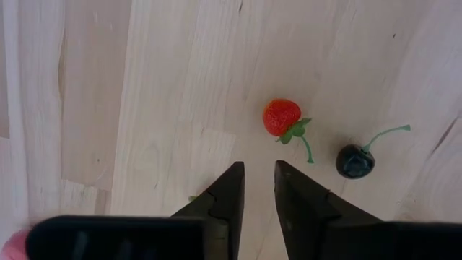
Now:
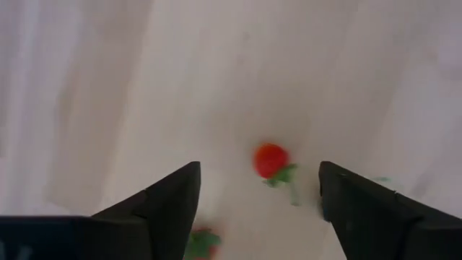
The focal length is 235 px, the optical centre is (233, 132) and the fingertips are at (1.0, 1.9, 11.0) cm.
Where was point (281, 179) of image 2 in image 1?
[294, 134]
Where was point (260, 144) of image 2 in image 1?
[268, 99]
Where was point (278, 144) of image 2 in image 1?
[288, 97]
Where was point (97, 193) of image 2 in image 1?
[107, 165]
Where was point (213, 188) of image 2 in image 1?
[222, 149]
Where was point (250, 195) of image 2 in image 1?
[262, 154]
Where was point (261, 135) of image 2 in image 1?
[270, 88]
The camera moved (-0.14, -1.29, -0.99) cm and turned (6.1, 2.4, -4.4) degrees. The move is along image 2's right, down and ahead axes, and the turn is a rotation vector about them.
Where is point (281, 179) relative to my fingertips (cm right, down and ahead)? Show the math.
Match in image 1: (294, 134)
Lens distortion: small
Corrected for the turn = (294, 134) rotated by (-6.1, -2.4, 4.4) degrees = (283, 163)
Parallax in y = 163 − 179 = -16 px
Pixels from centre = 163 − 132 = 31 px
Depth = (focal length × move down − pixels from centre × move ahead) / parallax = (235 × (-1.29) − 31 × (-0.99)) / (-16) = (-303.15 − (-30.69)) / (-16) = -272.46 / (-16) = 17.0 cm
Right of the camera = (x − centre x) × depth / focal length = (281 − 233) × 17.0 / 235 = 3.5 cm
Down from the camera = (y − centre y) × depth / focal length = (179 − 132) × 17.0 / 235 = 3.4 cm
Offset = (right, down, depth) − fingertips = (3.5, 3.4, 17.0) − (1.0, 1.9, 11.0) = (2.5, 1.5, 6.0) cm
If I closed now, would that point be between the fingertips? no
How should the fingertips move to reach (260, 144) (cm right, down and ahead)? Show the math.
Match in image 1: (268, 99)
Lens distortion: small
Corrected for the turn = (268, 99) rotated by (-6.1, -2.4, 4.4) degrees = (259, 127)
Parallax in y = 127 − 144 = -17 px
Pixels from centre = 127 − 132 = -5 px
Depth = (focal length × move down − pixels from centre × move ahead) / parallax = (235 × (-1.29) − (-5) × (-0.99)) / (-17) = (-303.15 − 4.95) / (-17) = -308.1 / (-17) = 18.1 cm
Right of the camera = (x − centre x) × depth / focal length = (260 − 233) × 18.1 / 235 = 2.1 cm
Down from the camera = (y − centre y) × depth / focal length = (144 − 132) × 18.1 / 235 = 0.9 cm
Offset = (right, down, depth) − fingertips = (2.1, 0.9, 18.1) − (1.0, 1.9, 11.0) = (1.1, -1.0, 7.1) cm
If I closed now, would that point be between the fingertips? no
